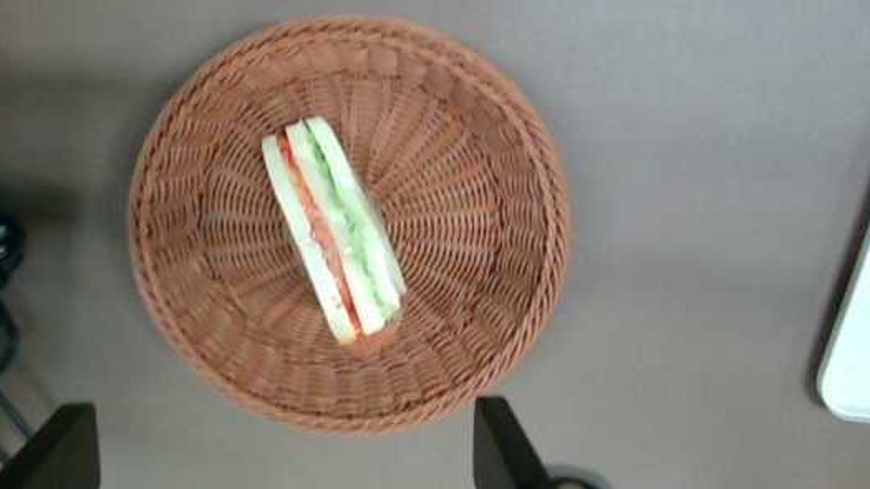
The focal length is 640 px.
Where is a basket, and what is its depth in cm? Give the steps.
Location: (451, 151)
Edge pixels: (128, 224), (567, 224)
Size in pixels = 567 - 128 = 439 px
Real size ≈ 28.8 cm
Depth = focal length * real size / size in pixels = 640 * 28.8 / 439 = 42.0 cm
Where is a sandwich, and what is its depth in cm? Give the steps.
Location: (340, 236)
Edge pixels: (299, 252), (380, 218)
Size in pixels = sqrt((380 - 299)^2 + (252 - 218)^2) = 88 px
Real size ≈ 5.4 cm
Depth = focal length * real size / size in pixels = 640 * 5.4 / 88 = 39.3 cm
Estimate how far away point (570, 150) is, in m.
0.467
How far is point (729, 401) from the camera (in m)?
0.524
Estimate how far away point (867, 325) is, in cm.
50.0
